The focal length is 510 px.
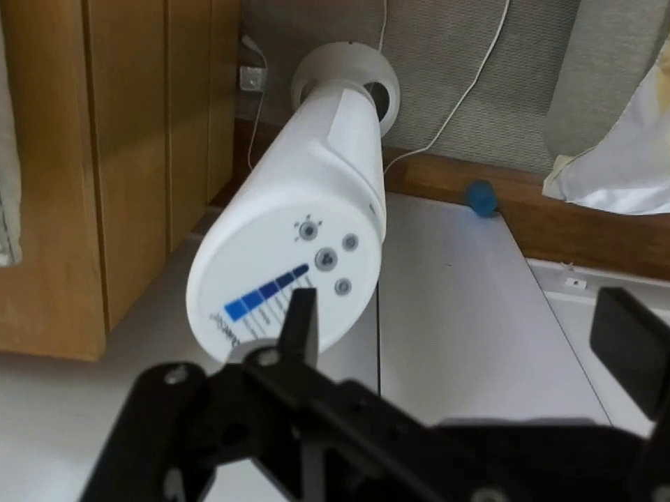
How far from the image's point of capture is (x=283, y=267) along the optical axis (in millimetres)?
337

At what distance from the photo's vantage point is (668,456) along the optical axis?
7.5 centimetres

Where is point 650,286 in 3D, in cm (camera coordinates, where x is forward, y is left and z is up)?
(131.8, -83.2, -9.5)

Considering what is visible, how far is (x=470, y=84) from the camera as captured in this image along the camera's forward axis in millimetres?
1176

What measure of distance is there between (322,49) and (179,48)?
0.456m

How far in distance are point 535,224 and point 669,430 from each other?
1316 millimetres

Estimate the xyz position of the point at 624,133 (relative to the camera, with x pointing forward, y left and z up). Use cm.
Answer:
(75.1, -43.5, 17.6)

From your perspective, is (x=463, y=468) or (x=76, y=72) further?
(x=76, y=72)

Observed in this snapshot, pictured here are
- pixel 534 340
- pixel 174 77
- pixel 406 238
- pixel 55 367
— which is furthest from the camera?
pixel 406 238

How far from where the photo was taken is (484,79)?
1.168m

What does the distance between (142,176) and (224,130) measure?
47.0 cm

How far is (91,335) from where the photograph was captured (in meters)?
0.622

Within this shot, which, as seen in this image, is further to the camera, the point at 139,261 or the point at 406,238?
the point at 406,238

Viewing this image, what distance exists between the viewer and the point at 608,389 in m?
0.780

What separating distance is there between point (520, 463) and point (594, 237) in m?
1.397

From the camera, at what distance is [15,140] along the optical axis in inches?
18.95

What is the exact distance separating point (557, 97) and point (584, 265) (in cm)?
55.7

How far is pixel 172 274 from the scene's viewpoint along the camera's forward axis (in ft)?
3.187

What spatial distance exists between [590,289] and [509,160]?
15.02 inches

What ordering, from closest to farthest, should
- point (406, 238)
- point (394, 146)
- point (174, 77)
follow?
point (174, 77)
point (406, 238)
point (394, 146)

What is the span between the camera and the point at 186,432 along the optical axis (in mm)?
97

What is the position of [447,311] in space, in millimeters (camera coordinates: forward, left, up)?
(883, -195, -105)

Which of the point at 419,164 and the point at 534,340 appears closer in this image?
the point at 534,340
